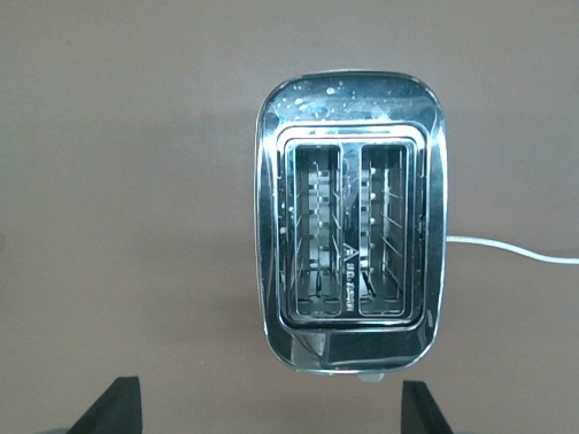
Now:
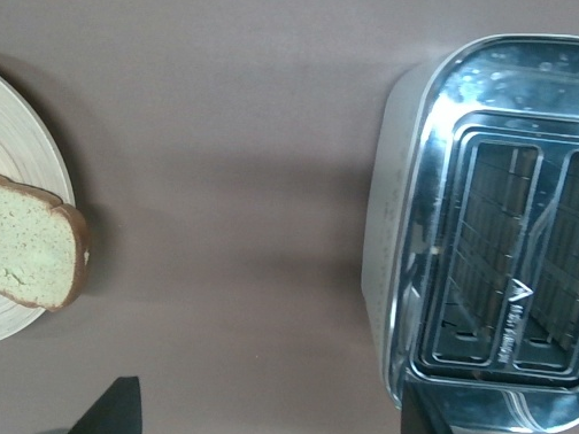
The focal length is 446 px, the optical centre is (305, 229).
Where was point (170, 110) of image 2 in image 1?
[110, 163]
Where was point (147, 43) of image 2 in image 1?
[88, 113]
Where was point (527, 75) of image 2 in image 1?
[319, 97]
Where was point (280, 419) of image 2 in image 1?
[229, 418]
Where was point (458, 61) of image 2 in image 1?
[273, 94]
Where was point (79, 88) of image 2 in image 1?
[38, 154]
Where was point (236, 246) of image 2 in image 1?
[173, 266]
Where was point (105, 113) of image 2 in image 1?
[59, 170]
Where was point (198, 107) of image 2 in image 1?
[131, 157]
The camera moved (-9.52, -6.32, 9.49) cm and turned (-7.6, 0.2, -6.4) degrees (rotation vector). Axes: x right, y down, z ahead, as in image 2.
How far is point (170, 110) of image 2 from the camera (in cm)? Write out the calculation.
Match in image 1: (110, 163)
Lens distortion: small
Without the rotation = (110, 163) rotated by (7.6, -0.2, 6.4) degrees = (114, 78)
Parallax in x = 114 - 170 = -56 px
Pixels from centre = 114 - 305 = -191 px
Depth = (focal length · move right - pixels from centre · move ahead) / parallax = (446 · (-9.52) - (-191) · 9.49) / (-56) = (-4245.92 - (-1812.59)) / (-56) = -2433.33 / (-56) = 43.5 cm
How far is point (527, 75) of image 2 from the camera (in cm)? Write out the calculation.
Match in image 1: (319, 97)
Lens distortion: small
Without the rotation = (319, 97) rotated by (7.6, -0.2, 6.4) degrees = (337, 32)
Parallax in x = 337 - 527 = -190 px
Pixels from centre = 337 - 305 = 32 px
Depth = (focal length · move right - pixels from centre · move ahead) / parallax = (446 · (-9.52) - 32 · 9.49) / (-190) = (-4245.92 - 303.68) / (-190) = -4549.6 / (-190) = 23.9 cm
